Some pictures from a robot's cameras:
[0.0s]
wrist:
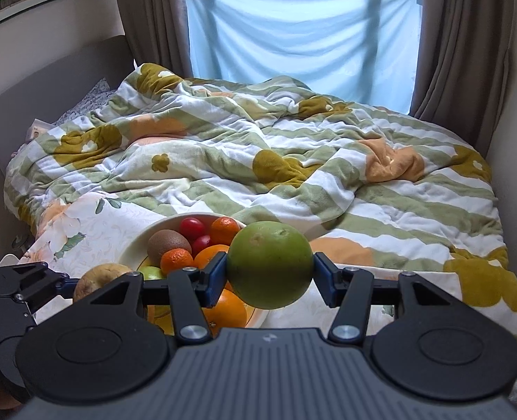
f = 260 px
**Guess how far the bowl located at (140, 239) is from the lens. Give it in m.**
0.314 m

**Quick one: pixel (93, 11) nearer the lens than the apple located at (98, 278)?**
no

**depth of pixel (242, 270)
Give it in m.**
0.120 m

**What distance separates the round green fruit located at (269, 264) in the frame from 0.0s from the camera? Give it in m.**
0.116 m

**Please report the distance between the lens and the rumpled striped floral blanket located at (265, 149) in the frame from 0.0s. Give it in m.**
0.717 m

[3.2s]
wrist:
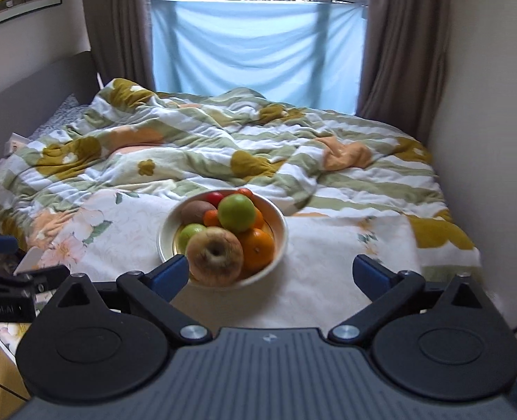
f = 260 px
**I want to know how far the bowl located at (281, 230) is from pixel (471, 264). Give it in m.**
0.483 m

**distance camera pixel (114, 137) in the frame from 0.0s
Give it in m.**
0.892 m

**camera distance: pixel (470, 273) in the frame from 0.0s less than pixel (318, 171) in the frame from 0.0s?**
yes

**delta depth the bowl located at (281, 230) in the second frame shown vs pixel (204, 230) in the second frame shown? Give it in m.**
0.084 m

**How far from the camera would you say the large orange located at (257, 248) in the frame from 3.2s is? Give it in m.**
0.337 m

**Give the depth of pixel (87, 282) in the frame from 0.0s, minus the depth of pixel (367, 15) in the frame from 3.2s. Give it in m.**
-0.771 m

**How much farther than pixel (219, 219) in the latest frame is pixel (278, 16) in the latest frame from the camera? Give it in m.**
0.798 m

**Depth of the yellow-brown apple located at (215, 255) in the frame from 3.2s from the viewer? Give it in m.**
0.293 m

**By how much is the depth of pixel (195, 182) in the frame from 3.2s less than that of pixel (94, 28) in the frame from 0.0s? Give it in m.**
0.230 m

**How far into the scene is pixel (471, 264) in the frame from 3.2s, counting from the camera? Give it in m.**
0.450 m

